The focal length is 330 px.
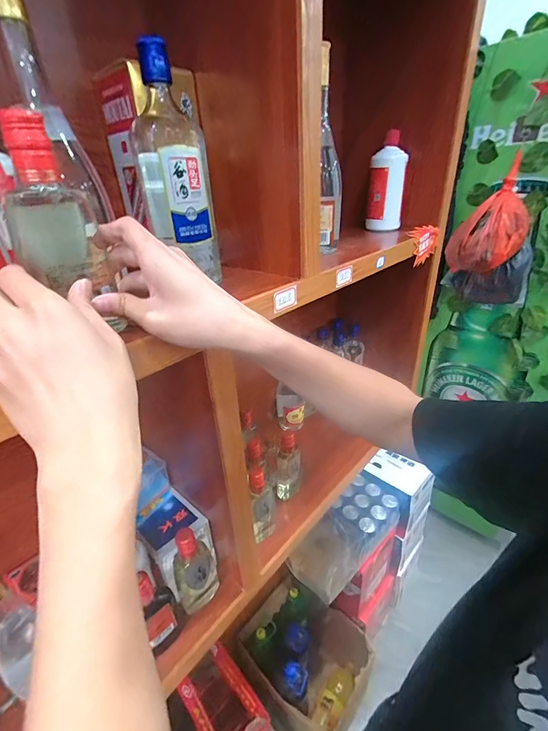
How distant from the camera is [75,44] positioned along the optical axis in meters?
0.403

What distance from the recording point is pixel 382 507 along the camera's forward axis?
44.65 inches

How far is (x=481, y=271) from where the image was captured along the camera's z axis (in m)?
1.061

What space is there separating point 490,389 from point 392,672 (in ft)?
3.766

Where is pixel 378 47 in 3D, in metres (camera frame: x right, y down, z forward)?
(0.187, -0.570, 0.599)

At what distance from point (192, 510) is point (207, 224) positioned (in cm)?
44.2

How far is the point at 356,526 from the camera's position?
1095mm

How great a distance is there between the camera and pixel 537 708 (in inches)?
6.27

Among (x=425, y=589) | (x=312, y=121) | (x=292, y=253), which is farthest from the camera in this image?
(x=425, y=589)

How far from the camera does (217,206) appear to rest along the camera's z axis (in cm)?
47.6

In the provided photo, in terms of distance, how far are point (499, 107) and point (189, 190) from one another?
106.5 cm

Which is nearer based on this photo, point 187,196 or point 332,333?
point 187,196

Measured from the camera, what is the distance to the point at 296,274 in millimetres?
442

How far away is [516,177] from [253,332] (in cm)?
117.1

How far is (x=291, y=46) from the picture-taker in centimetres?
33.7

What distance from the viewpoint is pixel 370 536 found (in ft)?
3.511

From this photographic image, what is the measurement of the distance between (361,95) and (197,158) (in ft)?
2.206

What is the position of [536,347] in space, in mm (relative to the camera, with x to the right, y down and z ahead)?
(903, -61, 1147)

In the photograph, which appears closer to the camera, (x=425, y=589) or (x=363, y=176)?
(x=363, y=176)

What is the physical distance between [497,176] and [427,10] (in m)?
0.840

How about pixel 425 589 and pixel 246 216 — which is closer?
pixel 246 216

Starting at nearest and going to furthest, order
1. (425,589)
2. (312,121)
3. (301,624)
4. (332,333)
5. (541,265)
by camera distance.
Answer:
(312,121) < (332,333) < (541,265) < (301,624) < (425,589)

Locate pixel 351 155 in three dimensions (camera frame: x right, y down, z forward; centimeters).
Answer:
(24.6, -66.1, 105.4)
